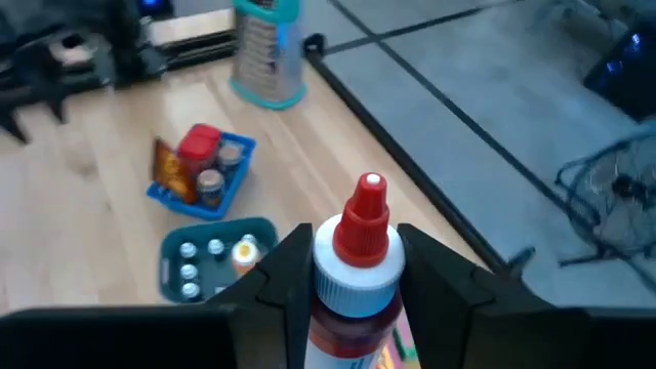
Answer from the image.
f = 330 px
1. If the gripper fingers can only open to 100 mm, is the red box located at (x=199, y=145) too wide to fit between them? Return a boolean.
False
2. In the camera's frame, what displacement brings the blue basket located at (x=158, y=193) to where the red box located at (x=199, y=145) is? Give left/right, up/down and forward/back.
57 mm right, then 73 mm up, then 12 mm forward
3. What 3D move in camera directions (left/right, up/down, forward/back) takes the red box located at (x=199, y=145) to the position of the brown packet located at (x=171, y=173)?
28 mm left, then 44 mm down, then 32 mm back
